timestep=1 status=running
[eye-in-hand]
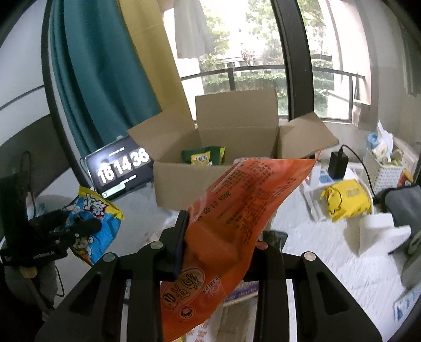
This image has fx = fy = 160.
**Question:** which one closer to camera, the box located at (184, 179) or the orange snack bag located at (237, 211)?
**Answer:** orange snack bag

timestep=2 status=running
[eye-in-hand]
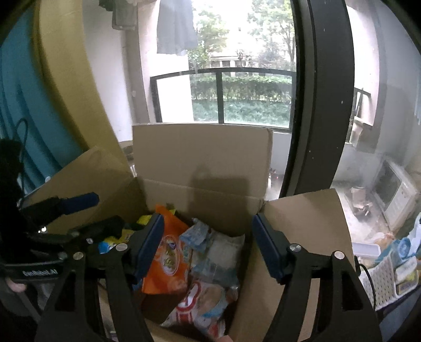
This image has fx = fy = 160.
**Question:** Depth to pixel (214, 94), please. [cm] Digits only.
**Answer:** 150.8

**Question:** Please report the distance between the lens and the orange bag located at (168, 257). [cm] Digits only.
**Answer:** 22.9

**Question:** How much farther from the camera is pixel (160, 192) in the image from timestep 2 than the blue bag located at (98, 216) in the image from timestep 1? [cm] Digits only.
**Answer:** 15.3

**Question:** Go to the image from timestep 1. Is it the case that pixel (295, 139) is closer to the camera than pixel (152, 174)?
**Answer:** Yes

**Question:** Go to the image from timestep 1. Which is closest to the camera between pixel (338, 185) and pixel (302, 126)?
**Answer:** pixel (338, 185)

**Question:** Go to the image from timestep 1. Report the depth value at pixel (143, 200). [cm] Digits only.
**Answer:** 44.9

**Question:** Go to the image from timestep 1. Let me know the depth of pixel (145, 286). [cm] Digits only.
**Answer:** 4.8

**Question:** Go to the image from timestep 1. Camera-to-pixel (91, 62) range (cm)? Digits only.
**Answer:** 33.9

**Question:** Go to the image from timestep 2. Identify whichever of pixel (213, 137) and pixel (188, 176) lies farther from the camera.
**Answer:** pixel (188, 176)

